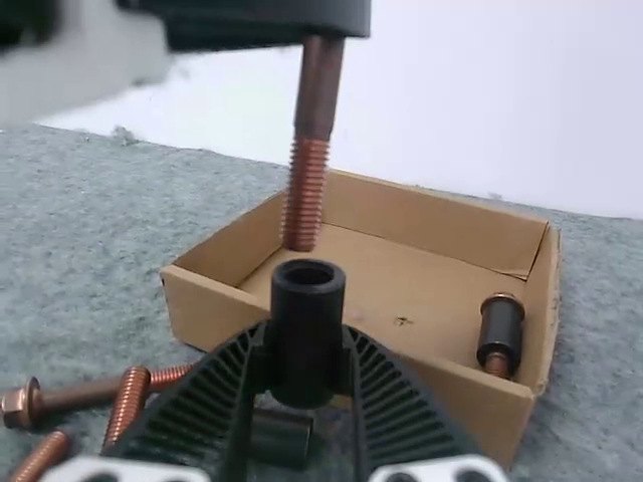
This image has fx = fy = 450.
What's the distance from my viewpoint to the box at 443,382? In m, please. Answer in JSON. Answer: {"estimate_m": 0.151}
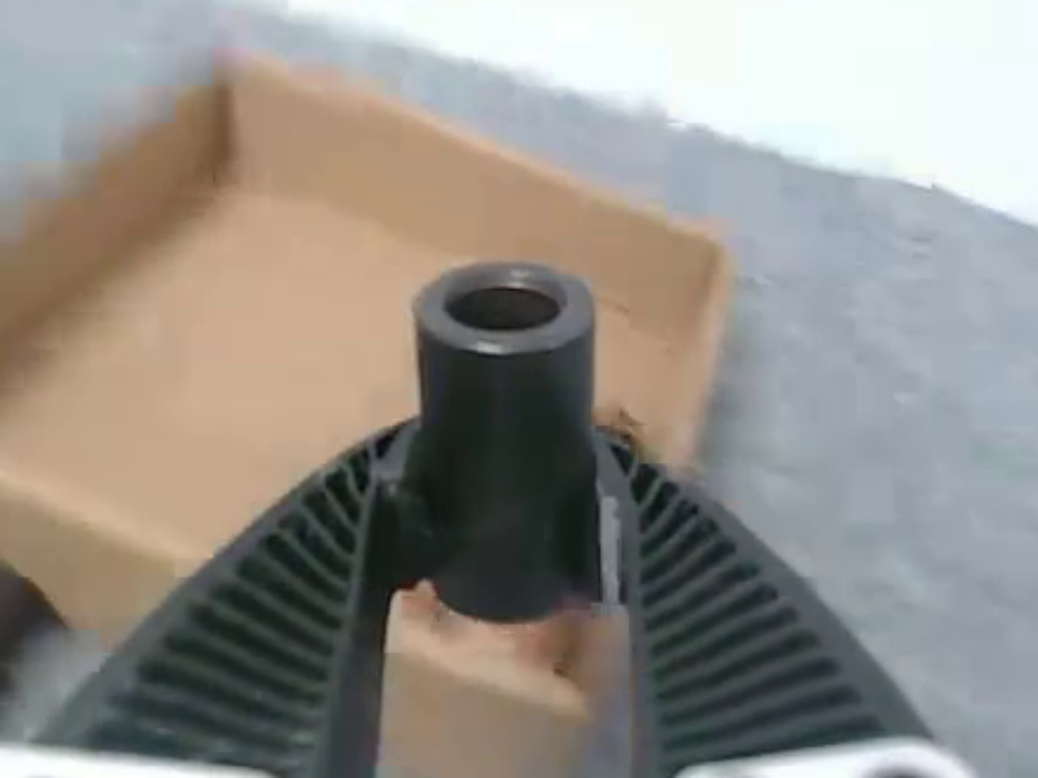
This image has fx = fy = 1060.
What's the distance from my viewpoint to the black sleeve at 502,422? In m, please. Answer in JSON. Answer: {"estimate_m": 0.104}
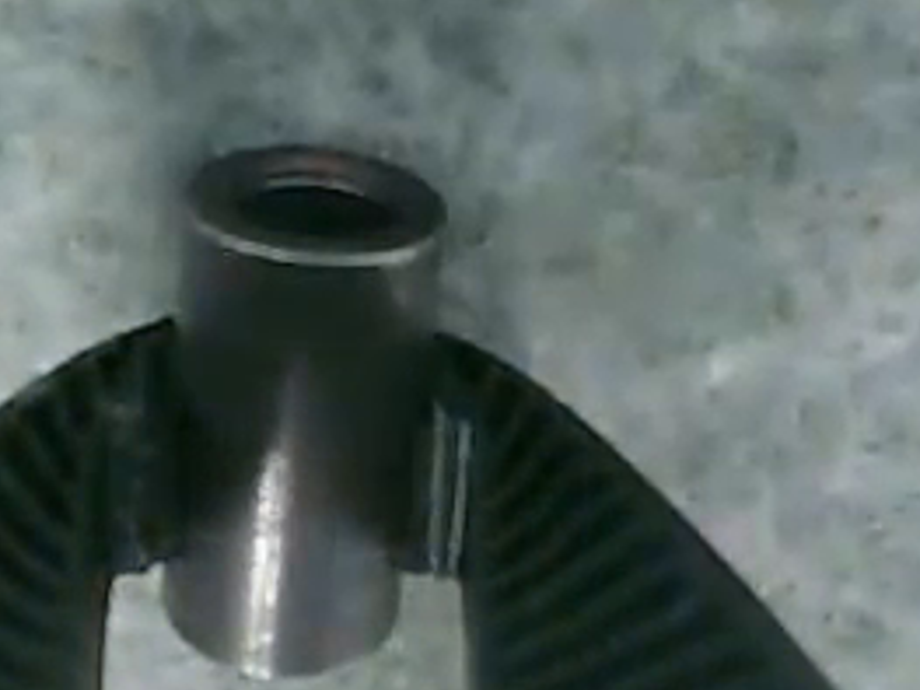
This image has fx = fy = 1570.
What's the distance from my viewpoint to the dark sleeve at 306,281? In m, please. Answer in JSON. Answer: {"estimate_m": 0.105}
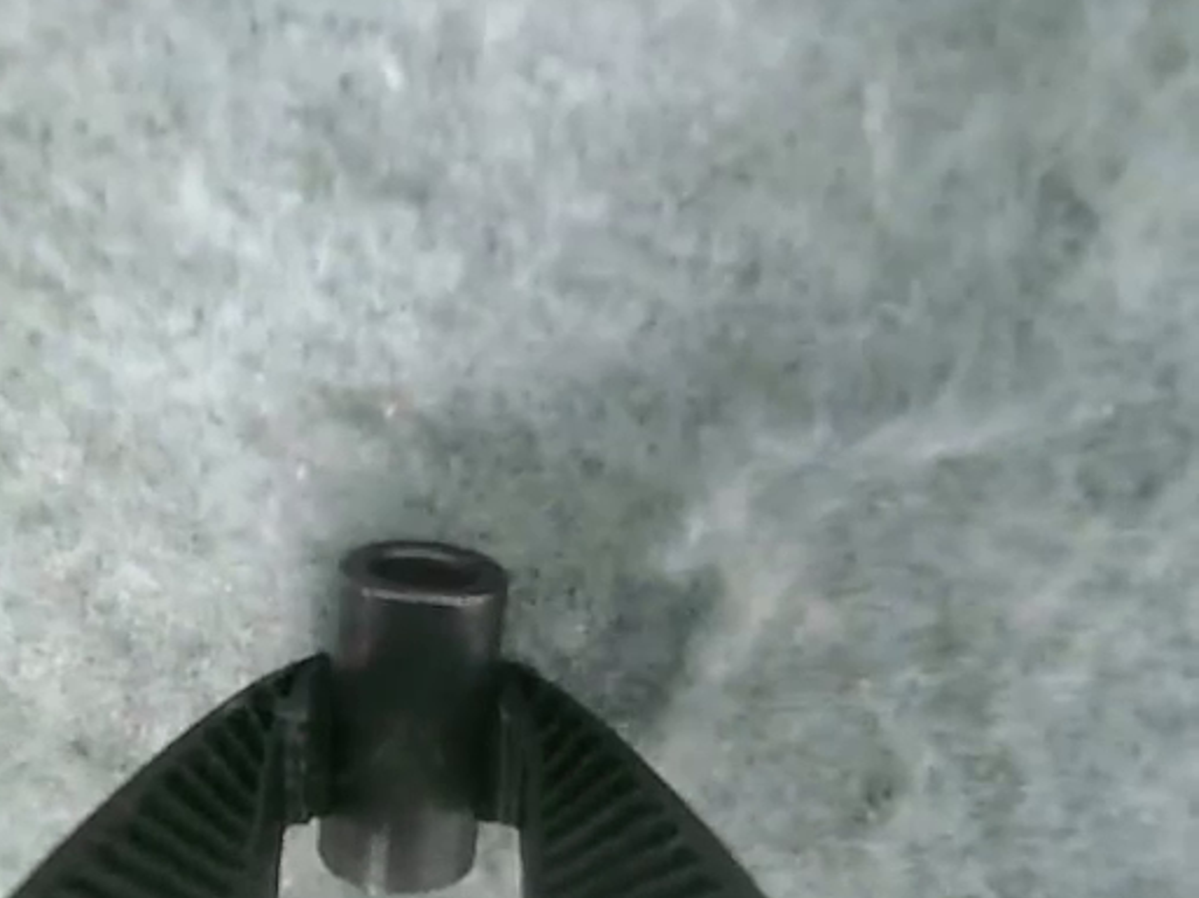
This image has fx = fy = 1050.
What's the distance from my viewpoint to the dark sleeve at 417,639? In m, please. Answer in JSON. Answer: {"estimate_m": 0.108}
